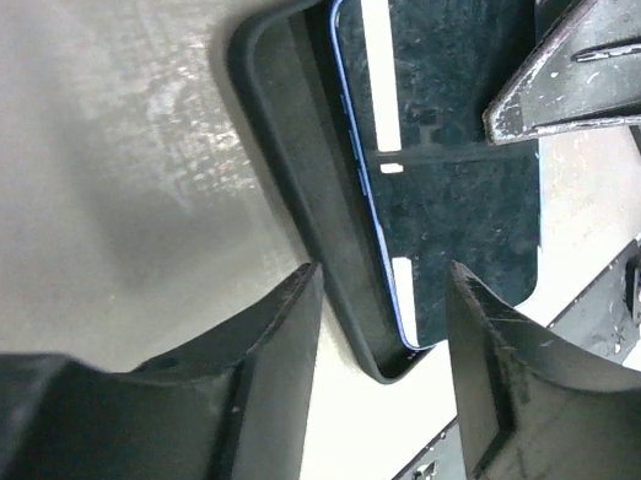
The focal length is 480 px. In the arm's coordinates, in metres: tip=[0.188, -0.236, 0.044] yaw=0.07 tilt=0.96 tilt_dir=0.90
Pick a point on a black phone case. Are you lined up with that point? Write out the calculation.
Black phone case: at (280, 61)
Where the gripper would land if lowered straight down: (323, 253)
Error right in the image ≈ -0.014 m
Error up in the image ≈ 0.065 m
Image right, in the arm's axes = (cos(yaw), sin(yaw)) = (cos(0.07), sin(0.07)) = (0.998, 0.070)
Image up, in the arm's axes = (-sin(yaw), cos(yaw)) = (-0.070, 0.998)
Move = error right × image right + error up × image up = -0.014 × (0.998, 0.070) + 0.065 × (-0.070, 0.998) = (-0.019, 0.064) m
Goal = tip + move = (0.188, -0.236) + (-0.019, 0.064) = (0.169, -0.172) m
Distance to move = √((-0.019)² + 0.064²) = 0.067 m
Lined up (within 0.02 m)? 0.067 ≥ 0.02, so no
